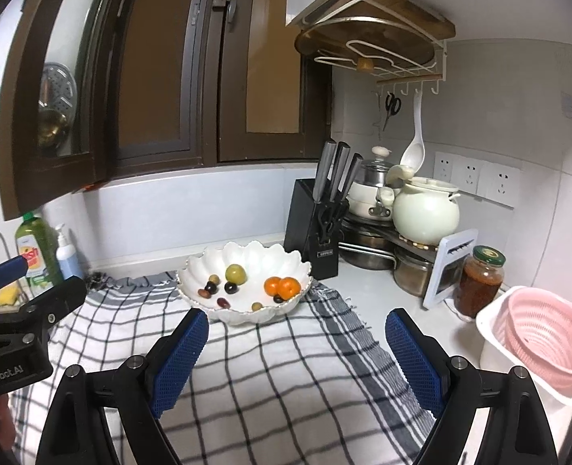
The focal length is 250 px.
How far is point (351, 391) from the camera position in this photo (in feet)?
0.97

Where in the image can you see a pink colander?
[552, 345]

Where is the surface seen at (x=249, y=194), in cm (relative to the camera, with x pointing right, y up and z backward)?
(-9.7, 10.1, -65.2)

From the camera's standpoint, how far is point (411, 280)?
1.687 feet

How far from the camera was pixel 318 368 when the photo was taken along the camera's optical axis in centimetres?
34.2

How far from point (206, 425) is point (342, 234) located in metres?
0.55

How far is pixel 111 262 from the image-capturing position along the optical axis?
0.55 meters

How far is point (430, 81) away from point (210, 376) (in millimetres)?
747

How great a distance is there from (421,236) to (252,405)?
0.44 meters

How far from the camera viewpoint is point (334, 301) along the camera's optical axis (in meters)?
0.51

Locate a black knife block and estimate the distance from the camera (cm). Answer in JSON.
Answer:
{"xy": [314, 236], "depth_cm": 56.0}

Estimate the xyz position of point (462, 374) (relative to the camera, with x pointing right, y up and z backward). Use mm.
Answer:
(60, -48, -58)

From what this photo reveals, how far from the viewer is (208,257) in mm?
582

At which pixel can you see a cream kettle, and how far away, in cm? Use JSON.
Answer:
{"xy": [425, 212], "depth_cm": 43.8}

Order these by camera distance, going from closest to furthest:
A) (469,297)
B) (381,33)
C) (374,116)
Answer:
(381,33)
(469,297)
(374,116)

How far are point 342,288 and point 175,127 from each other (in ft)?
2.12

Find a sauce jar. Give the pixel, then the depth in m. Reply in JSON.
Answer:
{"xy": [480, 280], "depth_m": 0.383}

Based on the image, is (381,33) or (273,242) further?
(273,242)

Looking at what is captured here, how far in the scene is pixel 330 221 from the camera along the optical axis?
20.66 inches

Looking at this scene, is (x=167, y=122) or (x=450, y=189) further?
(x=167, y=122)

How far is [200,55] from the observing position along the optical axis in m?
0.57
